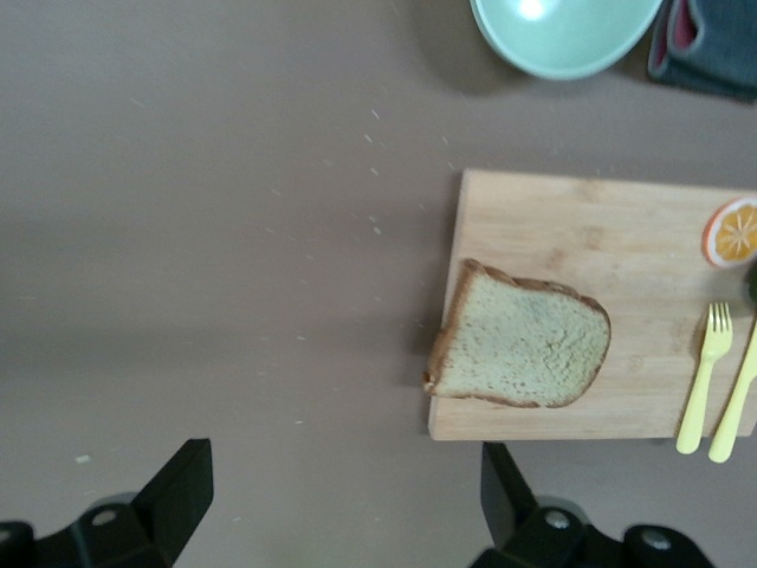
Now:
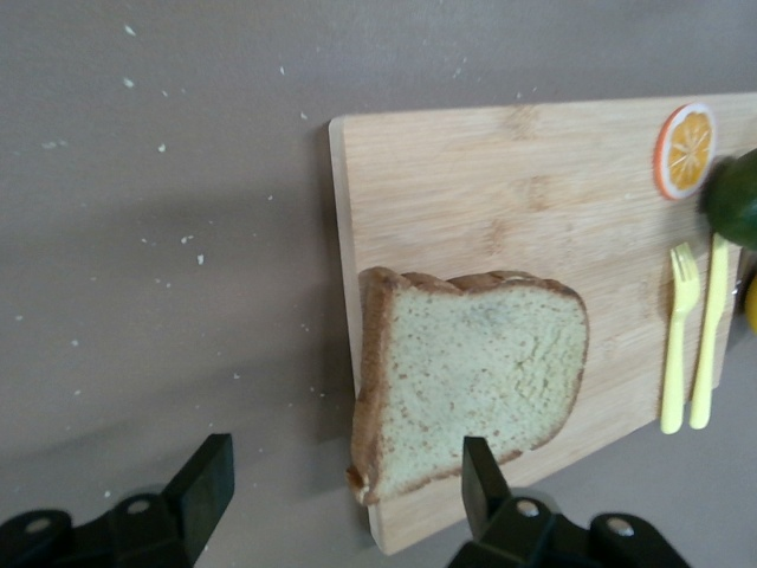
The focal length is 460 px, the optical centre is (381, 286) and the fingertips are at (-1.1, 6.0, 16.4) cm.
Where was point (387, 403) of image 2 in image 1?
[455, 337]
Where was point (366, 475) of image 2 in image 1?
[432, 375]
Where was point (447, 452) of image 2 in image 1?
[486, 383]
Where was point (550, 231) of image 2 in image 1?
[598, 265]
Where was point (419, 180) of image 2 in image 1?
[508, 214]
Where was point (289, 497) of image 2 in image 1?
[387, 381]
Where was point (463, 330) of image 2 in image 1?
[513, 309]
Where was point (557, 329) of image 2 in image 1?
[583, 331]
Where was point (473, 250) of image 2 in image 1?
[537, 264]
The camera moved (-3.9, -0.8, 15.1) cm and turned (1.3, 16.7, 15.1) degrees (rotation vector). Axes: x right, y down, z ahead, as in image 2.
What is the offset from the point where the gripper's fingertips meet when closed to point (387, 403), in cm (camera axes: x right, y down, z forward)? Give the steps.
Same point in image 1: (455, 337)
Lens distortion: small
With the camera's turn undone = (455, 337) rotated by (-1.3, -16.7, -15.1) degrees = (334, 344)
Shift in y = 344 - 403 = -59 px
Pixels from centre = 344 - 286 = 58 px
Depth = (focal length * move down - pixels from centre * move ahead) / shift = (460 * (-0.8) - 58 * 15.1) / (-59) = (-368 - 875.8) / (-59) = -1243.8 / (-59) = 21.1 cm
Right of the camera = (x - centre x) * depth / focal length = (387 - 381) * 21.1 / 460 = 0.3 cm
Down from the camera = (y - centre y) * depth / focal length = (403 - 286) * 21.1 / 460 = 5.4 cm
From the fingertips = (right, down, depth) - fingertips = (0.3, 5.4, 21.1) - (-1.1, 6.0, 16.4) = (1.4, -0.6, 4.7) cm
Would the fingertips close on that exact spot? no
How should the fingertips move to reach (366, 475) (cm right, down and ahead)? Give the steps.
Same point in image 1: (432, 375)
Lens distortion: small
With the camera's turn undone = (432, 375) rotated by (-1.3, -16.7, -15.1) degrees = (322, 387)
Shift in y = 387 - 475 = -88 px
Pixels from centre = 387 - 286 = 101 px
Depth = (focal length * move down - pixels from centre * move ahead) / shift = (460 * (-0.8) - 101 * 15.1) / (-88) = (-368 - 1525.1) / (-88) = -1893.1 / (-88) = 21.5 cm
Right of the camera = (x - centre x) * depth / focal length = (366 - 381) * 21.5 / 460 = -0.7 cm
Down from the camera = (y - centre y) * depth / focal length = (475 - 286) * 21.5 / 460 = 8.8 cm
From the fingertips = (right, down, depth) - fingertips = (-0.7, 8.8, 21.5) - (-1.1, 6.0, 16.4) = (0.4, 2.8, 5.1) cm
Would the fingertips close on that exact spot? no
